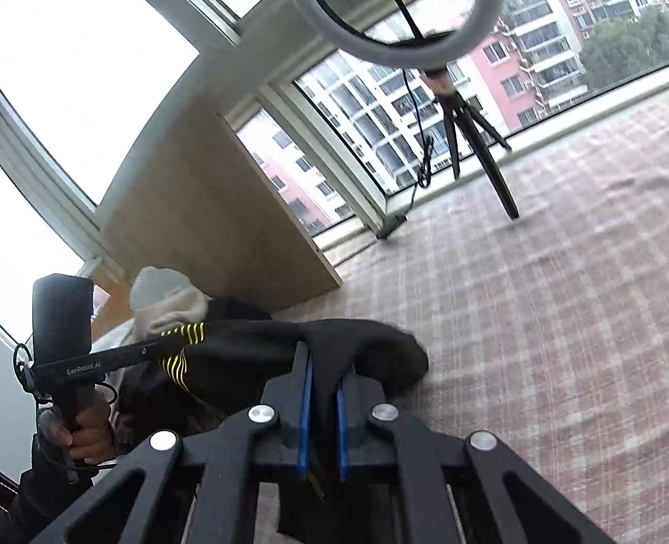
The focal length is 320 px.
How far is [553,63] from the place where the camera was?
14.70 inches

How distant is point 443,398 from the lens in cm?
31.4

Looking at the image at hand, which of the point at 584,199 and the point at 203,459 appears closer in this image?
the point at 203,459

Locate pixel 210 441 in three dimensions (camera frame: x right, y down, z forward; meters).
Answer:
(-0.031, 0.044, 0.070)

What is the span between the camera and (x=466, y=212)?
0.475m

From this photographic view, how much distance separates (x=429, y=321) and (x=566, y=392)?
203mm

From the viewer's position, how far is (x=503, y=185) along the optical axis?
37.9 centimetres

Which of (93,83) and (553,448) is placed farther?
(93,83)

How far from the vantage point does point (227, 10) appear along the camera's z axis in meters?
0.401

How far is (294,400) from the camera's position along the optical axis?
0.088 m

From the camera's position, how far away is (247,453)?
0.063 metres

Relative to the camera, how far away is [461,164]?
53.7 centimetres

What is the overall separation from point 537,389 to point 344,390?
0.838ft

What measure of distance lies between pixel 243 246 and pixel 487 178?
475 mm

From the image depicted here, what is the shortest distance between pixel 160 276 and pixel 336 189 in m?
0.431

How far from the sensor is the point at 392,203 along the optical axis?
0.612 metres

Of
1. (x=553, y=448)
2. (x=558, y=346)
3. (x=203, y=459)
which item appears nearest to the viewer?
(x=203, y=459)

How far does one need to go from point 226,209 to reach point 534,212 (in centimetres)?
52.6

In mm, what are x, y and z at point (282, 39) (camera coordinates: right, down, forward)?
(-77, -356, 394)

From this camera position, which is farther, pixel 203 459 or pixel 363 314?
pixel 363 314

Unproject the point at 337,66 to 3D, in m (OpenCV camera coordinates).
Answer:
(0.007, -0.347, 0.464)

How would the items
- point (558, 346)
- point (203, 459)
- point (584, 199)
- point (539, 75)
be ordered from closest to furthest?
point (203, 459)
point (558, 346)
point (584, 199)
point (539, 75)

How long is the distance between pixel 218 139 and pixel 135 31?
304 millimetres
